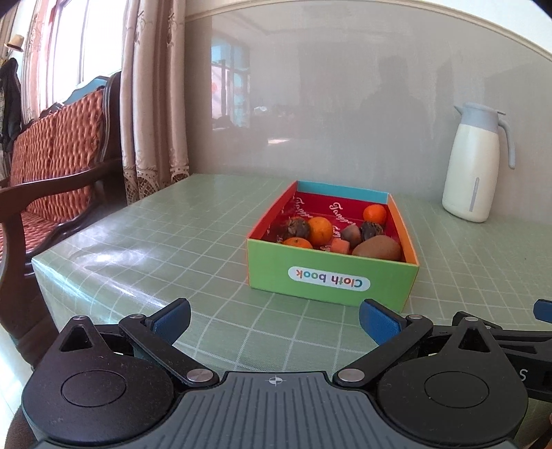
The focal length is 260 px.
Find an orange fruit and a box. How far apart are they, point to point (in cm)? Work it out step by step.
Orange fruit: at (321, 234), depth ~ 33.1 cm
Box: at (326, 276), depth ~ 23.3 cm
Difference across the image ~ 4.2 cm
Depth difference = 33.1 - 23.3 = 9.8 cm
Distance = sqrt(difference across the image**2 + depth difference**2) = sqrt(4.2**2 + 9.8**2) = 10.7 cm
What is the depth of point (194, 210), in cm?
46.2
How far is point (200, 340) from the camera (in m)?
0.197
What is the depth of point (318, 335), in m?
0.208
